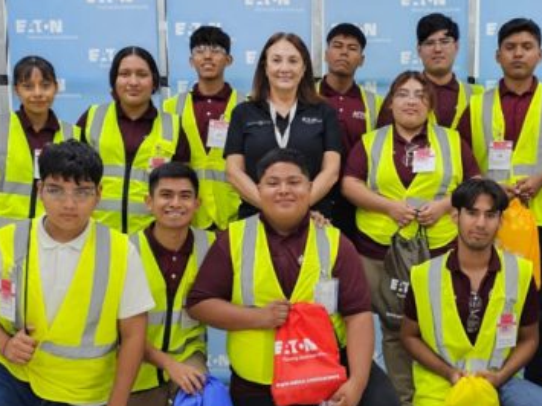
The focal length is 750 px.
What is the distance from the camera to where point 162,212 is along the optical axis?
269 cm

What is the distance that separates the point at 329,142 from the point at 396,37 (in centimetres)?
144

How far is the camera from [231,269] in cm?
263

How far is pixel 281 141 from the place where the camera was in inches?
122

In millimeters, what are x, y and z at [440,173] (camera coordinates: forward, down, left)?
(3021, -121, -688)

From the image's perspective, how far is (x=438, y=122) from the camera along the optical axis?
3444 mm

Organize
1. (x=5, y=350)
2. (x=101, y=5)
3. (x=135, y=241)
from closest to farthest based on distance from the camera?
(x=5, y=350) → (x=135, y=241) → (x=101, y=5)

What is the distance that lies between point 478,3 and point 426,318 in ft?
7.69

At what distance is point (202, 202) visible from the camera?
3420 millimetres

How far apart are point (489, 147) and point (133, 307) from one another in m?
1.72

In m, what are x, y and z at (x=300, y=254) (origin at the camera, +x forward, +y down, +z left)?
(2.65, 0.18, -0.10)

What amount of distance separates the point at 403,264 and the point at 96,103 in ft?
7.27

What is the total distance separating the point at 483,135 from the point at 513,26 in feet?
1.55

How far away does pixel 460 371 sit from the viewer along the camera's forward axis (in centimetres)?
258

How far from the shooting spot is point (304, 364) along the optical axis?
250cm

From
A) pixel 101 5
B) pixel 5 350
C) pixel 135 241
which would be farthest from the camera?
pixel 101 5

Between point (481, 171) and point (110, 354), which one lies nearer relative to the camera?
point (110, 354)

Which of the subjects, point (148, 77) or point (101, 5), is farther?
point (101, 5)

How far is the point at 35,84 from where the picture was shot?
10.0 feet

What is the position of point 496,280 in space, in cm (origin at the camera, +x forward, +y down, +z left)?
(259, 27, -79)

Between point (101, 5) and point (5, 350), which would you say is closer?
point (5, 350)

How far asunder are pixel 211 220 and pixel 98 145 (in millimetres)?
600

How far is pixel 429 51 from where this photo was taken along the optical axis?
342 centimetres
